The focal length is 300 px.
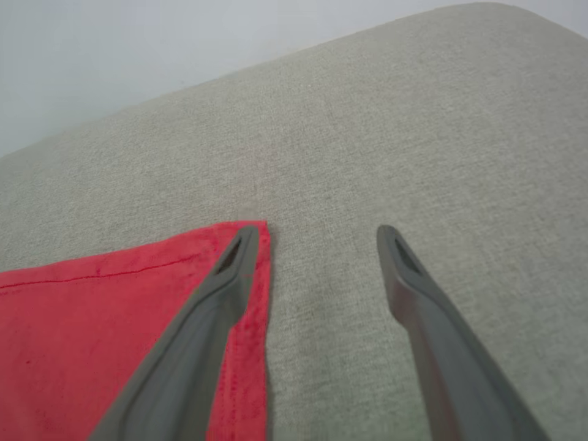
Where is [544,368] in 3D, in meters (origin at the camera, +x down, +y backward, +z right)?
(0.059, -0.110, 0.100)

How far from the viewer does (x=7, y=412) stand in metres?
0.157

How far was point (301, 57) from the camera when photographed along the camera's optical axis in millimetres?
332

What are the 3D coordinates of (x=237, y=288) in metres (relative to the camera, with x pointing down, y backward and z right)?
(0.018, -0.082, -0.015)

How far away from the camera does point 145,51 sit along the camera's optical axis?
1.587 feet

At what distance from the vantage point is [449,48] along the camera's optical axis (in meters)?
0.255

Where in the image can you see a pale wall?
(109, 61)

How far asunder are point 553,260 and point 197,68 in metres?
0.549

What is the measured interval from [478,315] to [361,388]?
0.197ft

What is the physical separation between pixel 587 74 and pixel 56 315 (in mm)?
389

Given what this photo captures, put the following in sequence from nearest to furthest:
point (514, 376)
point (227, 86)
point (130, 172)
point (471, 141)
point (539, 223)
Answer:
1. point (514, 376)
2. point (539, 223)
3. point (471, 141)
4. point (130, 172)
5. point (227, 86)

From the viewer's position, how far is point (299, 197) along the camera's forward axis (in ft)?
0.617

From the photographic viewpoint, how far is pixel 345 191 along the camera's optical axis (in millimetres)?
182

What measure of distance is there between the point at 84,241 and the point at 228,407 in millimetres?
162

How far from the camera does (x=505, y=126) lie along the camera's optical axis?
7.15 inches

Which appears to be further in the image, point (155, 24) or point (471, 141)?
point (155, 24)

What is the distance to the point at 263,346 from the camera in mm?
141

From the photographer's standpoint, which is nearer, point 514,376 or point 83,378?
point 514,376
